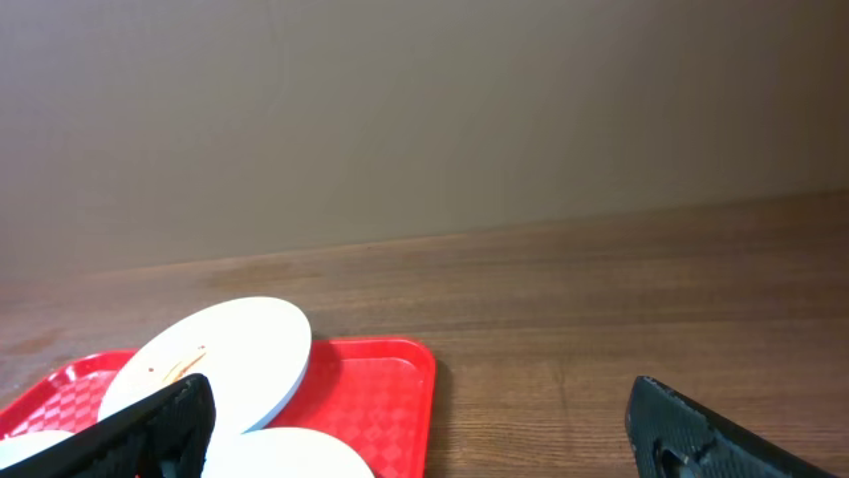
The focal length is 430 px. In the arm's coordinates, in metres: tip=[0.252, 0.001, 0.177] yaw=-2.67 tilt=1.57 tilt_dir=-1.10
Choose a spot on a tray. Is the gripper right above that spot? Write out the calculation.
Tray: at (364, 397)
Spot straight below the gripper: below the image
Offset right in the image ≈ -0.078 m
Offset up in the image ≈ 0.196 m
Image right, in the arm's axes = (cos(yaw), sin(yaw)) = (cos(-2.67), sin(-2.67)) = (-0.891, -0.454)
Image up, in the arm's axes = (-sin(yaw), cos(yaw)) = (0.454, -0.891)
Move = offset right * image right + offset up * image up = -0.078 * (-0.891, -0.454) + 0.196 * (0.454, -0.891) = (0.158, -0.139) m
New position = tip + move = (0.252, 0.001) + (0.158, -0.139) = (0.410, -0.138) m
Distance to move = sqrt(0.158^2 + (-0.139)^2) = 0.210 m
Lined up (within 0.02 m)? 0.210 >= 0.02, so no
